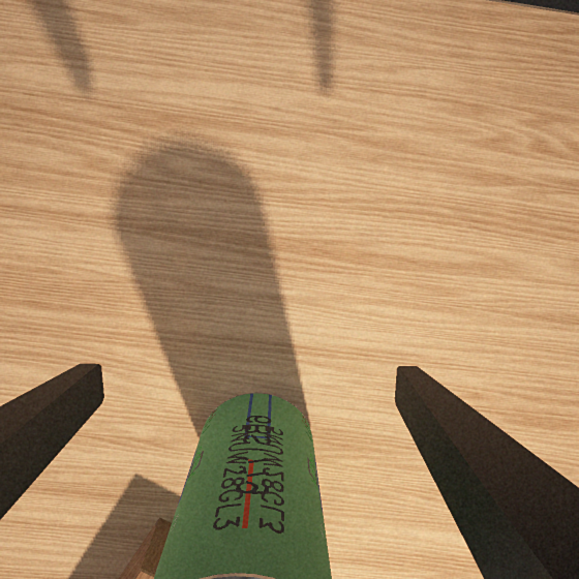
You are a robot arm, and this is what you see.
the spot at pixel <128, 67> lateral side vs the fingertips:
left
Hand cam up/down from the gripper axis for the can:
down
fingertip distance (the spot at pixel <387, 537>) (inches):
7.8
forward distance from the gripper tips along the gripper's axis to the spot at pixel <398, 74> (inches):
3.7
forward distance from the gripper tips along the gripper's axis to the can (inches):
0.3
